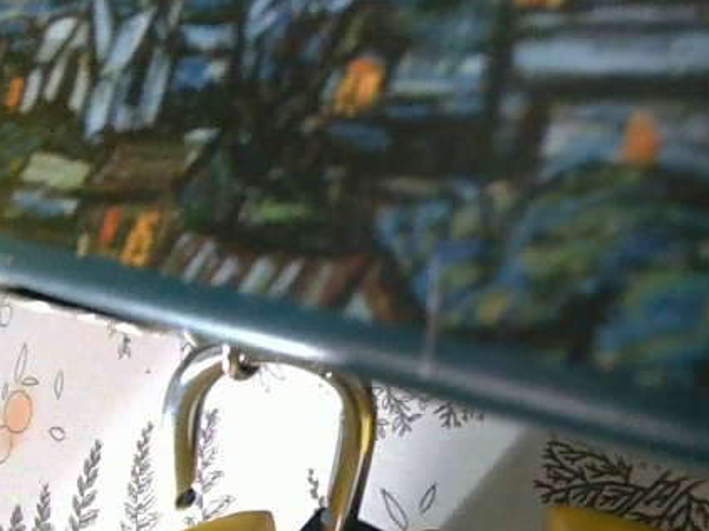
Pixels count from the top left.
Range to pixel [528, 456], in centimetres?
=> ~9.8 cm
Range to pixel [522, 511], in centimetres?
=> ~9.7 cm
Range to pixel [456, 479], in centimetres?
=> ~10.4 cm
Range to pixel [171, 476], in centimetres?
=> ~13.9 cm
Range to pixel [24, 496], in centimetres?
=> ~16.7 cm
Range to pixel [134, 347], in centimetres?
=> ~15.7 cm
